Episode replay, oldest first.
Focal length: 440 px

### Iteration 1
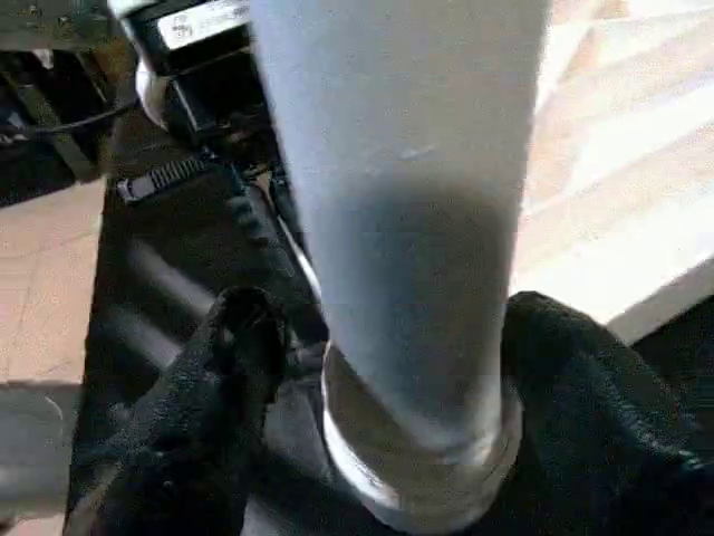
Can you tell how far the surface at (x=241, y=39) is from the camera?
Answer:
Roughly 169 mm
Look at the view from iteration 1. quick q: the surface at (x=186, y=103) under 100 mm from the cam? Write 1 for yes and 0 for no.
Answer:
0
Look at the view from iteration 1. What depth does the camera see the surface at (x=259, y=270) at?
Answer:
Roughly 209 mm

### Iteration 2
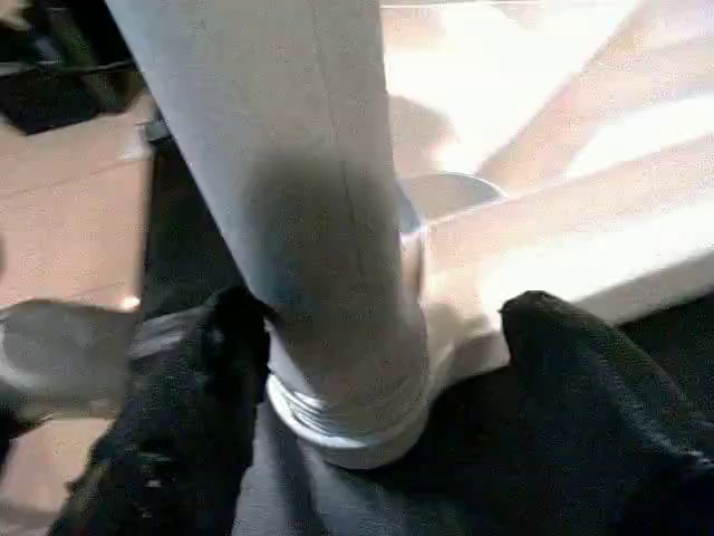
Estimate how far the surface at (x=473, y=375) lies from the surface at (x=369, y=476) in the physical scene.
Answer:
Roughly 54 mm
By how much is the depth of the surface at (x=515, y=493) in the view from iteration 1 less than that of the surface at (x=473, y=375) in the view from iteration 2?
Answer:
35 mm

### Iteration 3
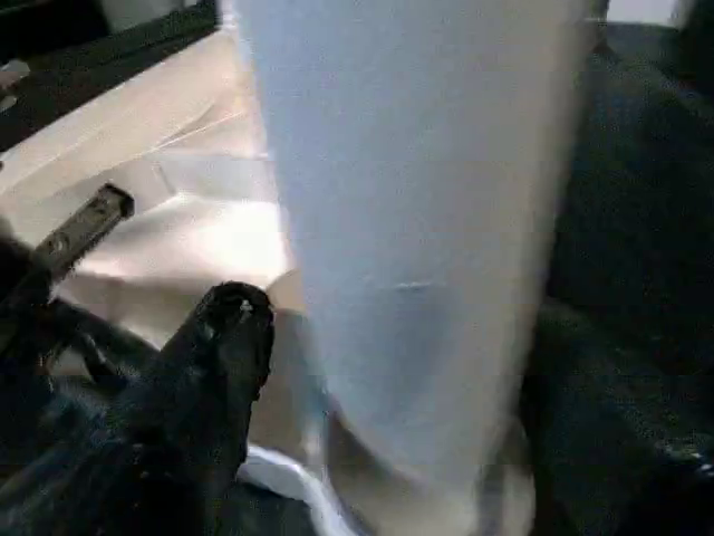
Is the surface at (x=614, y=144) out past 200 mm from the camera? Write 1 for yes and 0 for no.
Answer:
1
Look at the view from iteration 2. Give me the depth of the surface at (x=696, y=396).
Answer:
Roughly 156 mm
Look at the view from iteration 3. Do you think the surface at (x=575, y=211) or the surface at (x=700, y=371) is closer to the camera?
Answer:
The surface at (x=700, y=371)
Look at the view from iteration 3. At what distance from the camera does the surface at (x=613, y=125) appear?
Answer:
Roughly 342 mm
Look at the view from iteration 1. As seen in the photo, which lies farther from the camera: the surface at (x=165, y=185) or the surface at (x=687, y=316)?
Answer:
The surface at (x=165, y=185)
